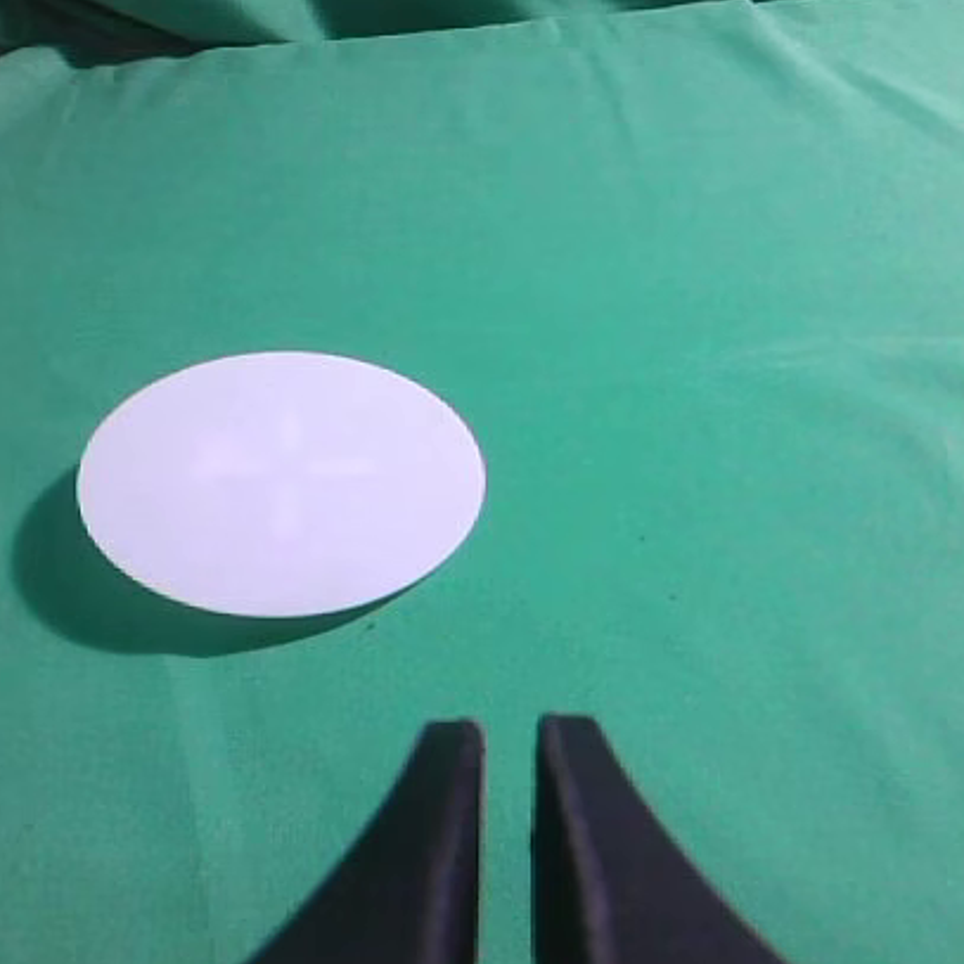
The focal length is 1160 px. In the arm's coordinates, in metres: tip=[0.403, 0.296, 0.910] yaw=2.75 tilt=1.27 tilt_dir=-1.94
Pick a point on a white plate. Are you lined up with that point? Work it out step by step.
White plate: pixel (280, 484)
Spot straight below the gripper: below the picture
Offset right in the picture ≈ -0.074 m
Offset up in the picture ≈ 0.199 m
Picture right, in the arm's axes = (cos(yaw), sin(yaw)) = (cos(2.75), sin(2.75)) = (-0.924, 0.382)
Picture up, in the arm's axes = (-sin(yaw), cos(yaw)) = (-0.382, -0.924)
Move = offset right × picture right + offset up × picture up = -0.074 × (-0.924, 0.382) + 0.199 × (-0.382, -0.924) = (-0.008, -0.212) m
New position = tip + move = (0.403, 0.296) + (-0.008, -0.212) = (0.395, 0.084) m
Length of the move = √((-0.008)² + (-0.212)²) = 0.212 m
Lined up (within 0.02 m)? 0.212 ≥ 0.02, so no
